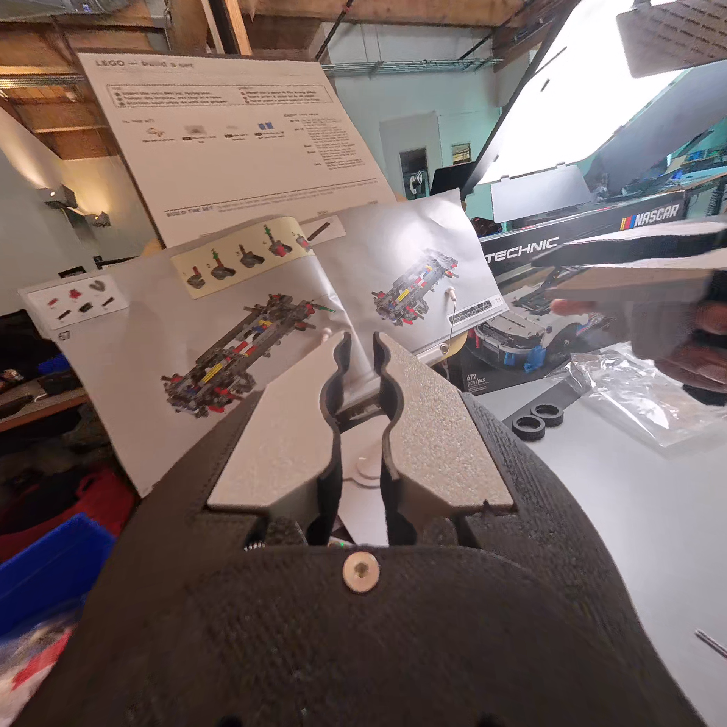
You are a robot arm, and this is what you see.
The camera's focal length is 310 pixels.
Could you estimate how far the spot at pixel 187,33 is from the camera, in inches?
103.4
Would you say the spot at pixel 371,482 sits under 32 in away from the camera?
Yes
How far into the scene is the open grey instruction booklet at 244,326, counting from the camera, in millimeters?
298
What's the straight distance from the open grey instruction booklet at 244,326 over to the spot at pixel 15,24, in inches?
186.0
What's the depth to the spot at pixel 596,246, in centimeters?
20.1
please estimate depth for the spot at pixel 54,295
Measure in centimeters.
24.2
